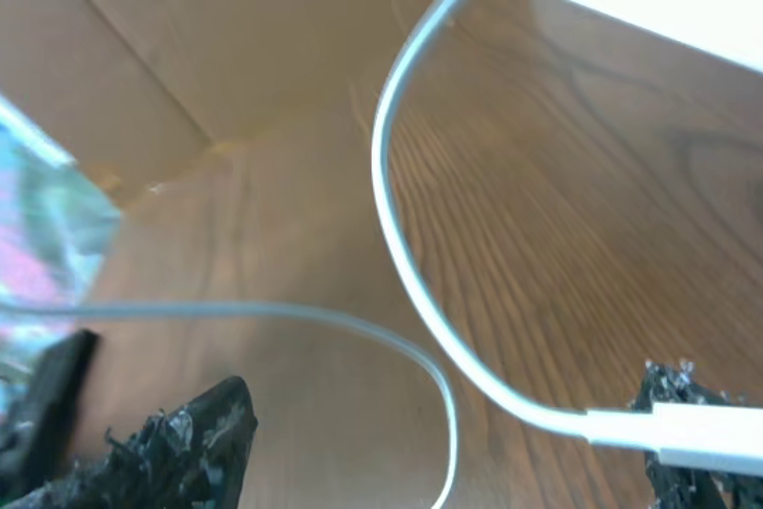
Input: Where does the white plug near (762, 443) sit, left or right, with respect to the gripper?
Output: Should be right.
